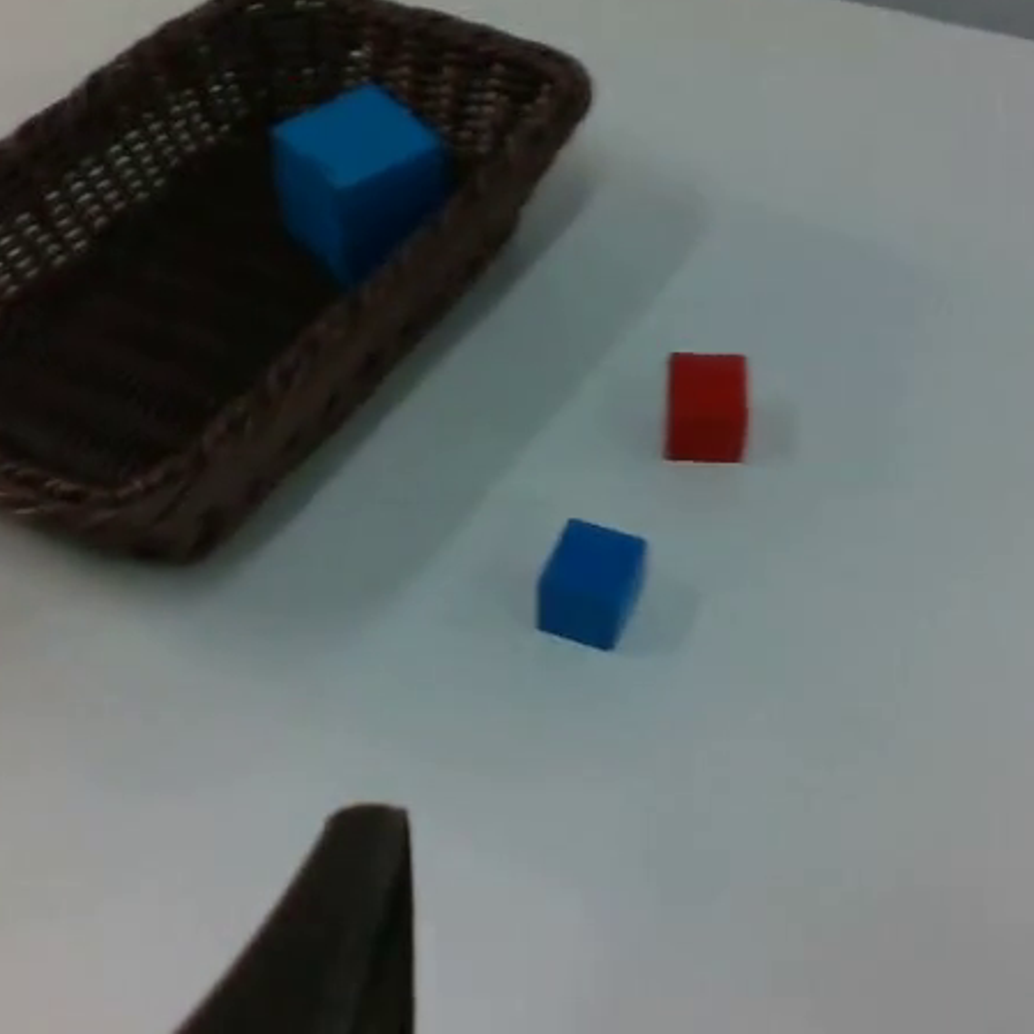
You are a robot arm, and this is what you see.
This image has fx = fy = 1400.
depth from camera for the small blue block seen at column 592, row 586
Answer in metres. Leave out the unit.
0.448

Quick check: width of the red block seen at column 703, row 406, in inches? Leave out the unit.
1.2

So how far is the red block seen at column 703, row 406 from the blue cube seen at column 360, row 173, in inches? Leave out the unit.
6.3

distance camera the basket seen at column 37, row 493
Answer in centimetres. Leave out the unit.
43.8

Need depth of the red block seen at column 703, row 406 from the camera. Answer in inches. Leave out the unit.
19.7

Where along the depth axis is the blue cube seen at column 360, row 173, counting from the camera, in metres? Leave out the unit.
0.535

